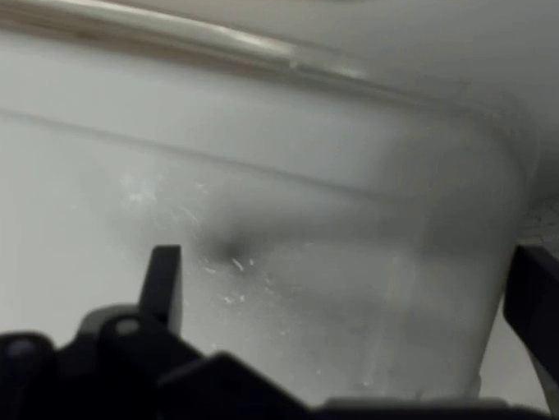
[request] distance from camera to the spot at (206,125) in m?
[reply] about 0.152 m
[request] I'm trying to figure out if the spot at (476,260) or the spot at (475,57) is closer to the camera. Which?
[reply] the spot at (476,260)
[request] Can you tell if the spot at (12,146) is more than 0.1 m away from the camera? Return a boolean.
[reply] true
